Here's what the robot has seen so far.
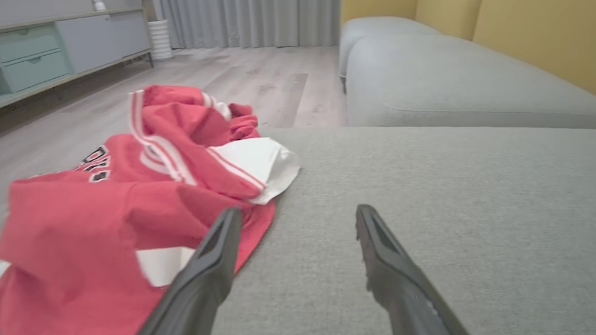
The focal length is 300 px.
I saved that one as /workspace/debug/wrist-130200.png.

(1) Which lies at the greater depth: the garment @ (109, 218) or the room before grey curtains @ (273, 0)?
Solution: The room before grey curtains.
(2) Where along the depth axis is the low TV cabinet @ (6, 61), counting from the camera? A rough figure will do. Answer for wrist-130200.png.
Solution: 1510 millimeters.
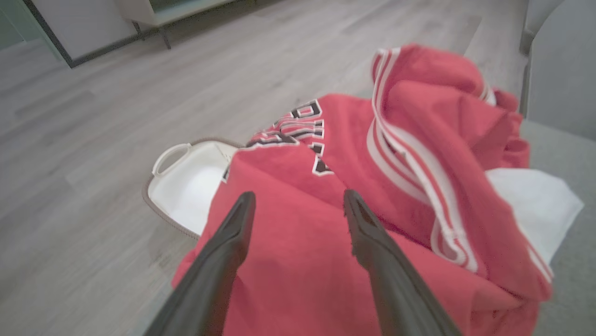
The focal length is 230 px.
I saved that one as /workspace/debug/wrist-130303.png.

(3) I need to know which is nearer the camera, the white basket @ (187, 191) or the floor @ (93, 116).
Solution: The white basket.
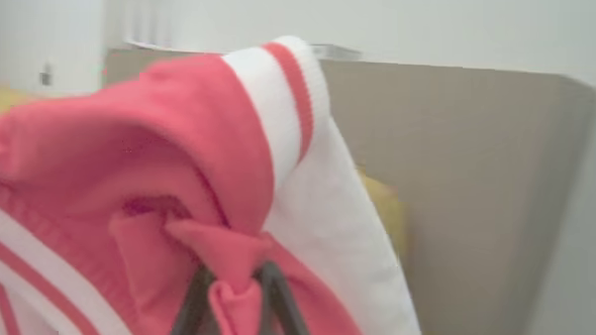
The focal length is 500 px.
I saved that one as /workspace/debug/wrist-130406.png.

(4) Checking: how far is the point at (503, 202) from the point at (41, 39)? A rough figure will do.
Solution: 2097 millimeters.
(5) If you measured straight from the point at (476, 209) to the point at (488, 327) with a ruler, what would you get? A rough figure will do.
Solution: 214 millimeters.
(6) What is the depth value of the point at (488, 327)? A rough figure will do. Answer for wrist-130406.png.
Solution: 903 millimeters.
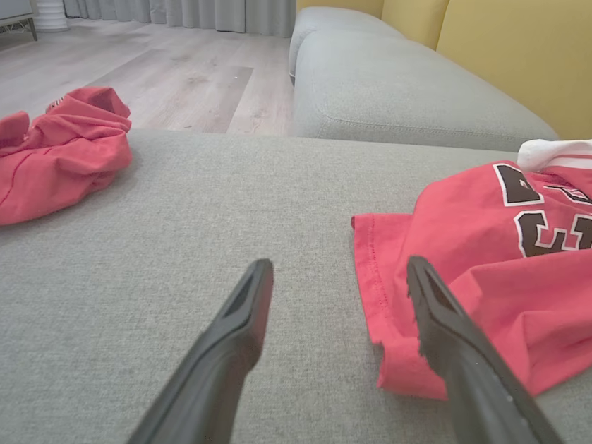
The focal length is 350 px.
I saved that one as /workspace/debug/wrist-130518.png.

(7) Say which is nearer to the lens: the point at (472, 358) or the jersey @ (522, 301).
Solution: The point at (472, 358).
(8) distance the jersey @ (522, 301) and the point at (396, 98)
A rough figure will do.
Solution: 590 millimeters.
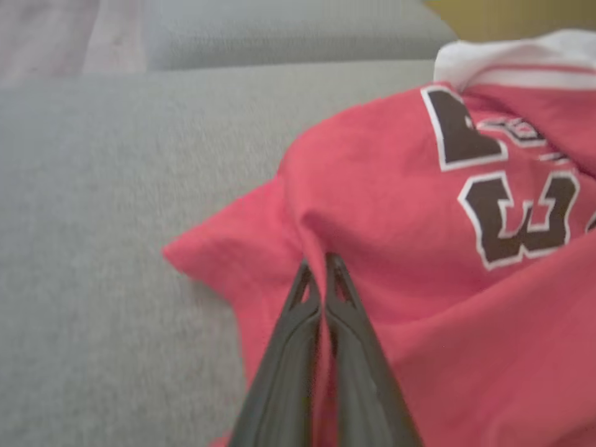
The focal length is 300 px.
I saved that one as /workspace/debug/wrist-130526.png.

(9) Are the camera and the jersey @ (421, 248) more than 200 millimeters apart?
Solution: No.
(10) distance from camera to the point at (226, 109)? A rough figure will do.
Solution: 228 millimeters.
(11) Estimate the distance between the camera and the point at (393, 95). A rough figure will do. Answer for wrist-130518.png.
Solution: 706 millimeters.
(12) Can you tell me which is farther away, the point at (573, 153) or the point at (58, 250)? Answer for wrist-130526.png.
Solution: The point at (573, 153).
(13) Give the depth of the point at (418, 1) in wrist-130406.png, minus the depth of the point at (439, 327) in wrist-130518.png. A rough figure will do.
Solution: 1131 millimeters.
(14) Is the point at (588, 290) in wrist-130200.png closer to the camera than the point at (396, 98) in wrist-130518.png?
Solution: Yes.
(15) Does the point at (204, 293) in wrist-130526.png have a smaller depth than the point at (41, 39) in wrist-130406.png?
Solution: Yes.
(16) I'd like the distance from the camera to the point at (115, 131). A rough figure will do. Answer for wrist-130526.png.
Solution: 201 millimeters.
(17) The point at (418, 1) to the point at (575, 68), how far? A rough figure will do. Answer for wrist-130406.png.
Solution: 378 millimeters.
